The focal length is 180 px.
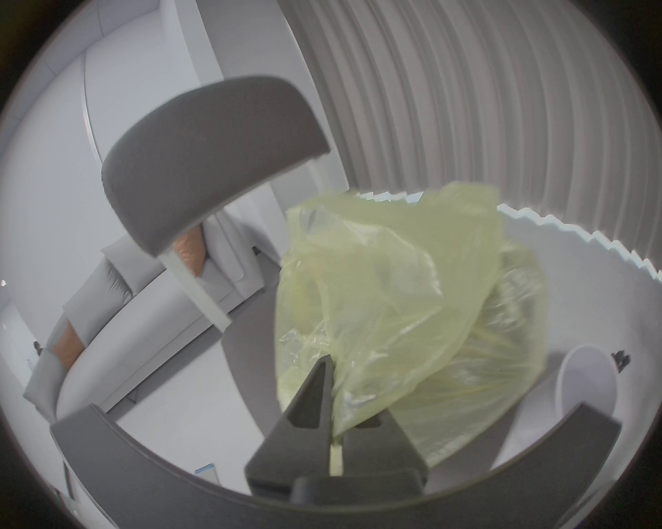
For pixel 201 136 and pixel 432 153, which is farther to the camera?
pixel 432 153

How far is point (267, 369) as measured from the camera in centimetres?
17.9

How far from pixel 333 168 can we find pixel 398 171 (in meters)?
0.708

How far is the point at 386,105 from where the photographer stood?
42.35 inches

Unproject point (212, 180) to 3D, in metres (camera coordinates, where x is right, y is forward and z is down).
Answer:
(-0.166, 0.206, -0.120)

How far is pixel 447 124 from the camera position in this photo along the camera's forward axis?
87.3 cm

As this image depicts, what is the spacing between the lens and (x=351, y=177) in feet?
6.111

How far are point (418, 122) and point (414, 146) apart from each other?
200mm

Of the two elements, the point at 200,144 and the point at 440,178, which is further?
the point at 440,178

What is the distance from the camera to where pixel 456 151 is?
36.87 inches

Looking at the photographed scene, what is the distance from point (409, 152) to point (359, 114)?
582mm

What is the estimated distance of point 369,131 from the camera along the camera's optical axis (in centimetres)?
133.8

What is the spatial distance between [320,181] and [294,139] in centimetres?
12.5

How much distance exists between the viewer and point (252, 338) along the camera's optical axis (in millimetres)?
225

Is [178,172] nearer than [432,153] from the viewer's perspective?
Yes

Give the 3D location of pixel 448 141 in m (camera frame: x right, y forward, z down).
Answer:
(0.812, 0.941, -0.868)

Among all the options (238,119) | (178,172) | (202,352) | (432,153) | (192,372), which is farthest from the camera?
(432,153)

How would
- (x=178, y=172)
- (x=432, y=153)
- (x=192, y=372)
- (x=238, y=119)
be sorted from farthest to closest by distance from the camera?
(x=432, y=153) → (x=192, y=372) → (x=238, y=119) → (x=178, y=172)

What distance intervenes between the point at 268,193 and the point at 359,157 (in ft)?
4.007

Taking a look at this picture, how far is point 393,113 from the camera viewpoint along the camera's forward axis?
42.01 inches

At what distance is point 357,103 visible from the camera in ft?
4.007

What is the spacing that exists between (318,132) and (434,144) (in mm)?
1254

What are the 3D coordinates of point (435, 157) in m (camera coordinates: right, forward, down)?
(0.781, 1.104, -0.819)
